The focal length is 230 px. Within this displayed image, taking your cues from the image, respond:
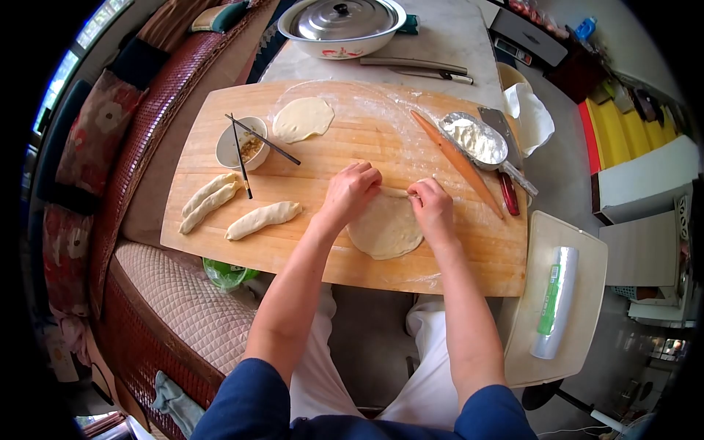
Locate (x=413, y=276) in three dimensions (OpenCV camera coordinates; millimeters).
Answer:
(96, 90, 427)

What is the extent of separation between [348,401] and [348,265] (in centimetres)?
30.3

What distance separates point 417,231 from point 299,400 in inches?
15.74

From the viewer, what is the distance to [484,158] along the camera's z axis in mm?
458

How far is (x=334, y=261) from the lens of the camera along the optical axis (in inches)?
16.96

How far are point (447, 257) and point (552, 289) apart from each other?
369mm

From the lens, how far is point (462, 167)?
43.9 centimetres

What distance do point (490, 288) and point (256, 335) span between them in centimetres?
45.3

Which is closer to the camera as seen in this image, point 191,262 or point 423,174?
point 423,174

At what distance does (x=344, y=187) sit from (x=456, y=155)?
25.4 cm

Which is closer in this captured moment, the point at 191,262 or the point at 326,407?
the point at 326,407

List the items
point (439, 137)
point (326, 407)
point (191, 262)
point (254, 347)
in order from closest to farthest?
point (254, 347) < point (326, 407) < point (439, 137) < point (191, 262)

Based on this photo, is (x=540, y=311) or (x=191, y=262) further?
(x=191, y=262)

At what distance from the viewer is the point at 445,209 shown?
1.197ft

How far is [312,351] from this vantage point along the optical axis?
14.25 inches

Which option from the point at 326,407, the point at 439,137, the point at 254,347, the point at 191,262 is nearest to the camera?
the point at 254,347

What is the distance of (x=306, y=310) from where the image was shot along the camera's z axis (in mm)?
328

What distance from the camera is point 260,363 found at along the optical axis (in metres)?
0.223

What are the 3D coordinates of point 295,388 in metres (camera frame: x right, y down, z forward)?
(-0.124, 0.286, 0.319)

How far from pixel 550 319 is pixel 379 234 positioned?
1.626ft

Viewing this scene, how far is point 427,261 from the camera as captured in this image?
17.11 inches

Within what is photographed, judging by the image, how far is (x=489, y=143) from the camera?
45.4 cm

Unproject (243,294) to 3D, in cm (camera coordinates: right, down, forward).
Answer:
(-43.7, 23.4, 70.6)
